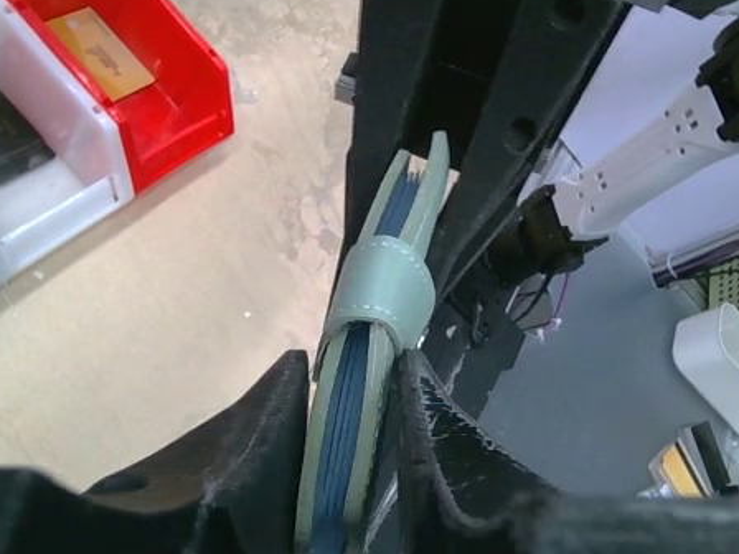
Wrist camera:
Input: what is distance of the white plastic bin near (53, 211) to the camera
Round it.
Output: Estimated at 45 centimetres.
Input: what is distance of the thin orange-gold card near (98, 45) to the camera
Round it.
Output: Estimated at 56 centimetres.
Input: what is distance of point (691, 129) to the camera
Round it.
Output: Estimated at 49 centimetres.
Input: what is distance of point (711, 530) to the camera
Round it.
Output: Estimated at 3 centimetres.
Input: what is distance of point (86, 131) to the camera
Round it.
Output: Estimated at 47 centimetres.
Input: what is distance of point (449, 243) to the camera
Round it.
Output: Estimated at 18 centimetres.
